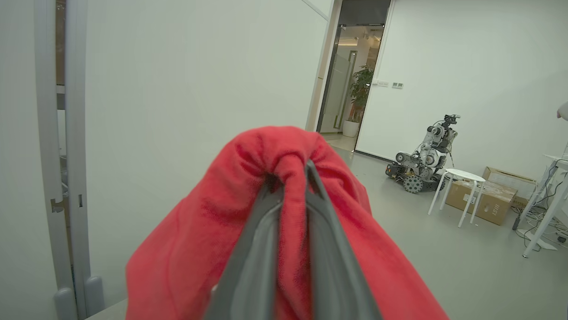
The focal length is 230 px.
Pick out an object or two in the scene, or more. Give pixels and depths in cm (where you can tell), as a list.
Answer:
- small white round table (461, 173)
- potted green plant (360, 90): 487.1 cm

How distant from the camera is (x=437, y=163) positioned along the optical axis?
8.806 feet

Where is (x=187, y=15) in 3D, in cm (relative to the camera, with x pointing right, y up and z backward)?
(-27.0, 40.6, -61.5)

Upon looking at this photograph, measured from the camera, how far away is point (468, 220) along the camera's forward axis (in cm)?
216.5

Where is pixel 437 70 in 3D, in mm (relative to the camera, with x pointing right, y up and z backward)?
(2329, 1358, -3324)

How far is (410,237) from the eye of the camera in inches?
67.70

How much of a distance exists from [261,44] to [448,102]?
11.602ft

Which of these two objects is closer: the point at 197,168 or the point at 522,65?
the point at 197,168

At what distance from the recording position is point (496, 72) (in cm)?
288.0

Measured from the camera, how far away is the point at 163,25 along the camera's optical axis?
577 millimetres

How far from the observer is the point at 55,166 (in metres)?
0.496

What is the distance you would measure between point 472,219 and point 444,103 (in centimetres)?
195.8

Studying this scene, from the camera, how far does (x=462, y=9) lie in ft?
9.919

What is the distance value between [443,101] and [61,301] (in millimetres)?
4251

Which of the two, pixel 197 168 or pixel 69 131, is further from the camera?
pixel 197 168

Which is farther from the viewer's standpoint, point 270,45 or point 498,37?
point 498,37

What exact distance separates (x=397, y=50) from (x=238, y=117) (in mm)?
3843

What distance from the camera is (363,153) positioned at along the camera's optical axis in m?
4.240
